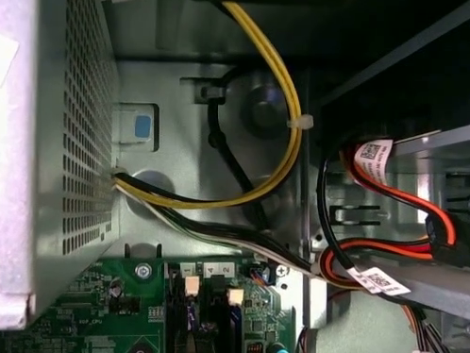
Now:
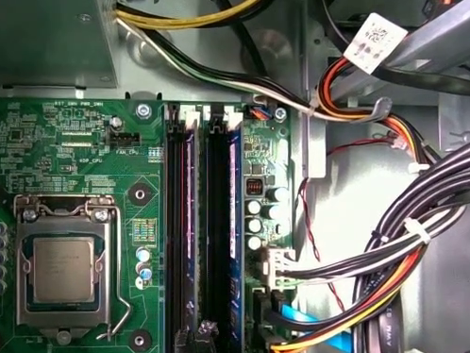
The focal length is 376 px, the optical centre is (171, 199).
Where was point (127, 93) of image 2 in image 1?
[127, 246]
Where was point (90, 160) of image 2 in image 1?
[89, 321]
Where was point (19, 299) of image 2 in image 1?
out of view
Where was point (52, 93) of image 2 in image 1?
hidden
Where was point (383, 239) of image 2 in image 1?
out of view
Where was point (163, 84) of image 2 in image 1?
[163, 234]
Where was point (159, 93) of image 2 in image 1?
[159, 245]
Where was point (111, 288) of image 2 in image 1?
out of view
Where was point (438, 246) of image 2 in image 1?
out of view
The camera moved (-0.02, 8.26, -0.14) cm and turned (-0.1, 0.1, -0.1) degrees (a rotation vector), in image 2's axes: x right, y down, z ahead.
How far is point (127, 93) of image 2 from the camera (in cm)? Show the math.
Same point in image 1: (127, 246)
Lens distortion: small
Without the rotation = (127, 246) rotated by (0.1, -0.1, 0.1) degrees = (126, 245)
Shift in y = 245 - 93 = 152 px
Pixels from centre = 245 - 199 = 46 px
Depth = (focal length * move down - pixels from centre * move ahead) / shift = (376 * 8.26 - 46 * (-0.14)) / 152 = (3105.76 - (-6.44)) / 152 = 3112.2 / 152 = 20.5 cm
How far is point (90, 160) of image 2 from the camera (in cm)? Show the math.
Same point in image 1: (89, 321)
Lens distortion: small
Without the rotation = (89, 321) rotated by (0.1, -0.1, 0.1) degrees = (88, 320)
Shift in y = 320 - 160 = 160 px
Pixels from centre = 320 - 199 = 121 px
Depth = (focal length * move down - pixels from centre * move ahead) / shift = (376 * 8.26 - 121 * (-0.14)) / 160 = (3105.76 - (-16.94)) / 160 = 3122.7 / 160 = 19.5 cm
